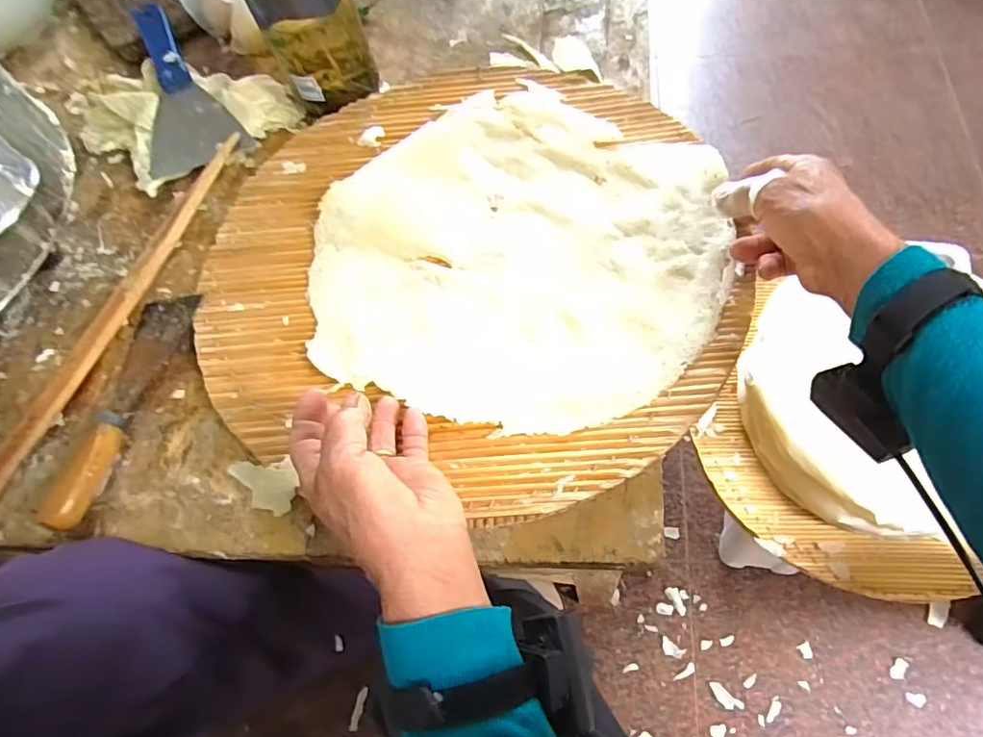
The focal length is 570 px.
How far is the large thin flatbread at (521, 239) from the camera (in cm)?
46.4
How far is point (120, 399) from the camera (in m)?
0.42
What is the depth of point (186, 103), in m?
0.55
